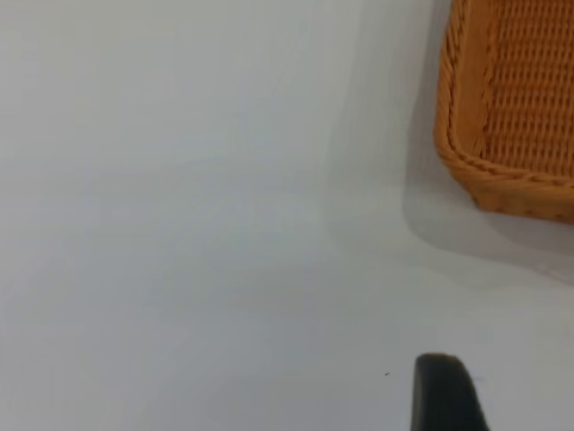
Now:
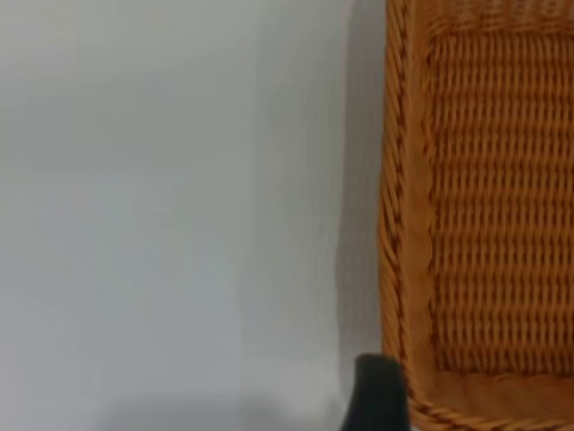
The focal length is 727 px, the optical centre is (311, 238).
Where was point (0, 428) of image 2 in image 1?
[141, 201]
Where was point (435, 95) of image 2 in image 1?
[500, 19]
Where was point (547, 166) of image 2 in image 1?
out of view
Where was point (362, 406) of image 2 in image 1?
on the gripper
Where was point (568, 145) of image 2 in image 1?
out of view
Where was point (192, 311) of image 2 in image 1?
[293, 145]
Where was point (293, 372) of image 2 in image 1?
[366, 194]
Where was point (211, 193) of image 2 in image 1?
[318, 71]
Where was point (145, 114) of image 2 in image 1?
[277, 17]
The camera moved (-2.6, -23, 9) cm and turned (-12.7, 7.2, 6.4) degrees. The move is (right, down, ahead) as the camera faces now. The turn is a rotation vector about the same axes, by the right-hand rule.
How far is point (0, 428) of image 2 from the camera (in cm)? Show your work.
Match in image 1: (141, 201)
Lens distortion: small
Corrected for the turn = (141, 201) rotated by (12.7, -7.2, -6.4) degrees = (20, 57)
Disparity in y = 57 − 428 = -371 px
Pixels from centre = 57 − 238 = -181 px
Depth = (focal length × move down − pixels from centre × move ahead) / disparity = (727 × (-23) − (-181) × 9) / (-371) = (-16721 − (-1629)) / (-371) = -15092 / (-371) = 40.7 cm
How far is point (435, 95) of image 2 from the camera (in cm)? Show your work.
Match in image 1: (500, 19)
Lens distortion: small
Corrected for the turn = (500, 19) rotated by (12.7, -7.2, -6.4) degrees = (382, -182)
Disparity in y = -182 − 95 = -277 px
Pixels from centre = -182 − 238 = -420 px
Depth = (focal length × move down − pixels from centre × move ahead) / disparity = (727 × (-23) − (-420) × 9) / (-277) = (-16721 − (-3780)) / (-277) = -12941 / (-277) = 46.7 cm
